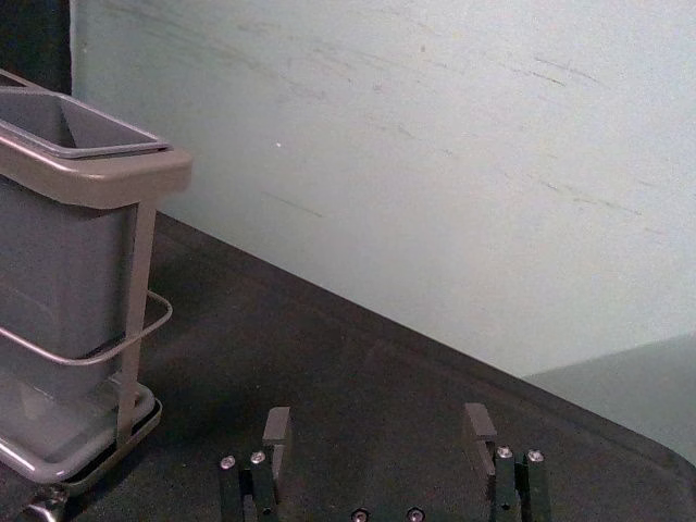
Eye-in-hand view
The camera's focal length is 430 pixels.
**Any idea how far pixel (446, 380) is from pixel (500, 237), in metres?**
0.35 m.

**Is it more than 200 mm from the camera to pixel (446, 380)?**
Yes.

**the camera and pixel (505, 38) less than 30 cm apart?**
No.

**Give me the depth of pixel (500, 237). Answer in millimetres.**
660 mm.

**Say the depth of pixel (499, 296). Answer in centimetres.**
69 cm.

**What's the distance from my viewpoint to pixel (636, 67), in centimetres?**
53 cm.

